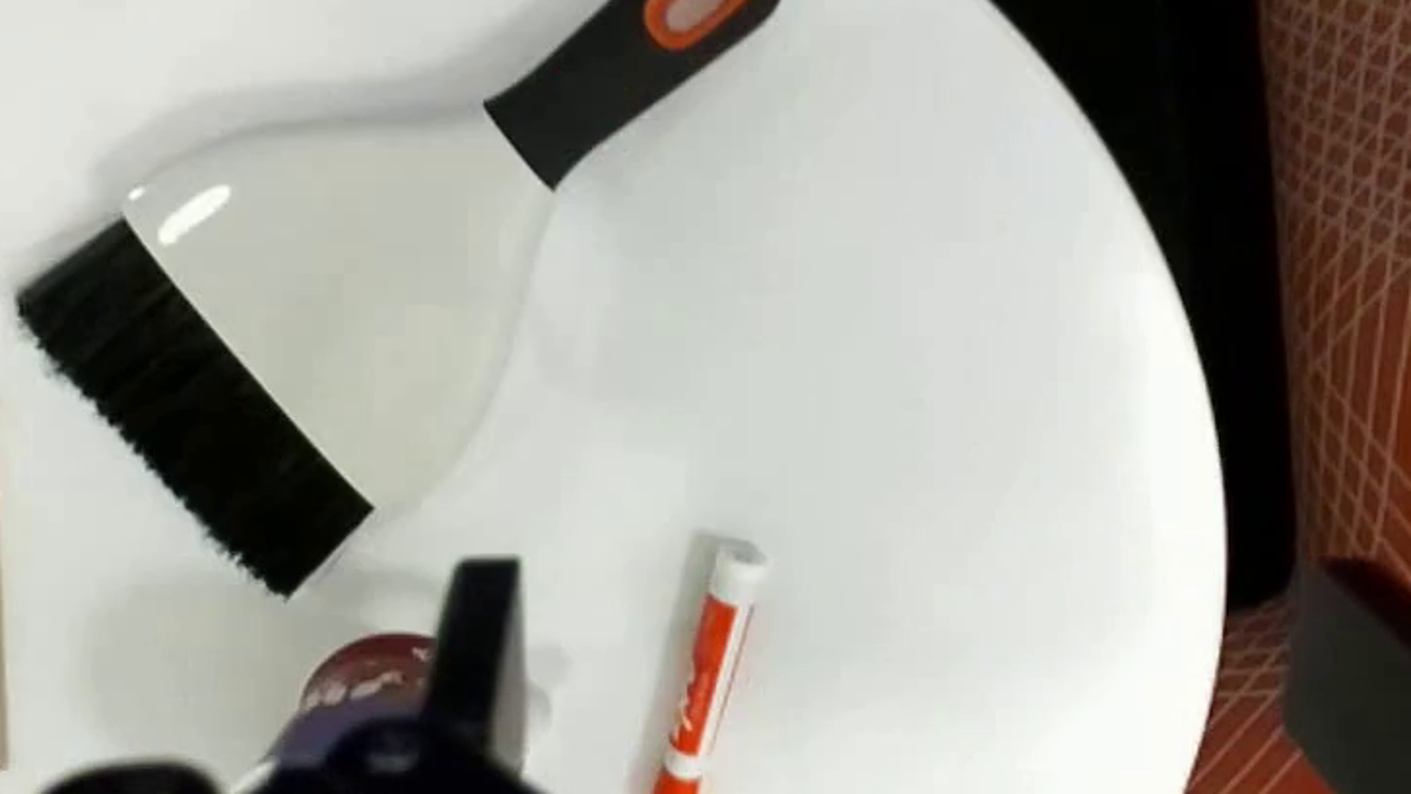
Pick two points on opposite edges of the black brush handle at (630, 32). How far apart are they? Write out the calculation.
Actual size ≈ 3.4 cm
Endpoints: (606, 2), (675, 86)
Apparent size = √((675 − 606)² + (86 − 2)²) = 109 px
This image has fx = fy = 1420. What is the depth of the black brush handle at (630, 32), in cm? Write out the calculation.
Distance = focal length × actual size / apparent size = 1420 × 3.4 / 109 = 44.3 cm
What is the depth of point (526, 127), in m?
0.47
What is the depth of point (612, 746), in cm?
55.6
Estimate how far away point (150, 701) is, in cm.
57.5
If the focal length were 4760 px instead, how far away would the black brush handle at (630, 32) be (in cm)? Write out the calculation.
Distance = focal length × actual size / apparent size = 4760 × 3.4 / 109 = 148.5 cm
